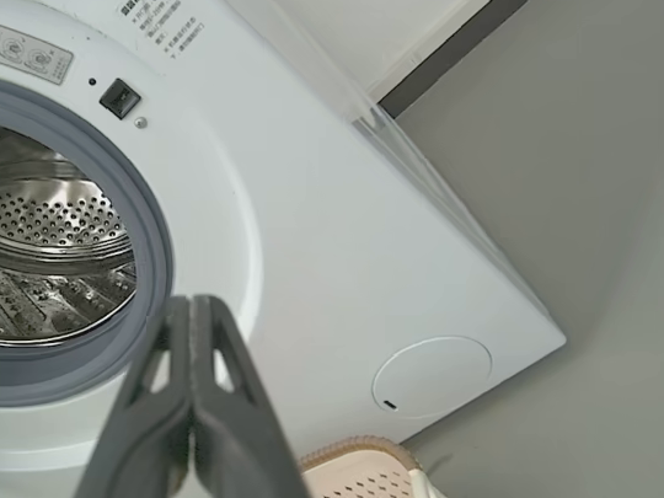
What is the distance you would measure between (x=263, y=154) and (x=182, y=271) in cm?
13.3

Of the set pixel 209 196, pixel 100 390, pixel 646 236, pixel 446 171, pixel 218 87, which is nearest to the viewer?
pixel 218 87

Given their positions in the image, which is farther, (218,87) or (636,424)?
(636,424)

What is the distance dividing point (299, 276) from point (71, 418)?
11.44 inches

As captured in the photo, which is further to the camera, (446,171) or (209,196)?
(446,171)

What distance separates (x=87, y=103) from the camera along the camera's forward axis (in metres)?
0.41

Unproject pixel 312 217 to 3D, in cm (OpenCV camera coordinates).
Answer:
(-1.7, -2.5, 48.6)

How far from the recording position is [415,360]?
0.61 meters

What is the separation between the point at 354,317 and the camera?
1.828 ft

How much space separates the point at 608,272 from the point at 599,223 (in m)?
0.07

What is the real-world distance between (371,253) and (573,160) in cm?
39.3

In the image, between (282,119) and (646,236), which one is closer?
(282,119)

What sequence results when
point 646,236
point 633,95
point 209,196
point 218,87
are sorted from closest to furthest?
point 218,87, point 209,196, point 646,236, point 633,95

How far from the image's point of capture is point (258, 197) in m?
0.46

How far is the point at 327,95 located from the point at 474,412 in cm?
39.1

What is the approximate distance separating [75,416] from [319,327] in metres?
0.27

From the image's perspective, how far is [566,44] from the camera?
938 millimetres

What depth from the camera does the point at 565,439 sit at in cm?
61.3

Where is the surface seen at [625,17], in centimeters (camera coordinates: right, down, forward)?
(36.4, -29.4, 89.2)

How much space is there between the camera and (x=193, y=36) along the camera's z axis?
387 mm

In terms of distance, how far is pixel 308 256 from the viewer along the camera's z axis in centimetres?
50.6

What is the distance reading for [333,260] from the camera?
51.4 cm

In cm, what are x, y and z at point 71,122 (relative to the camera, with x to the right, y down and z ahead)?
(-18.7, -9.4, 41.8)
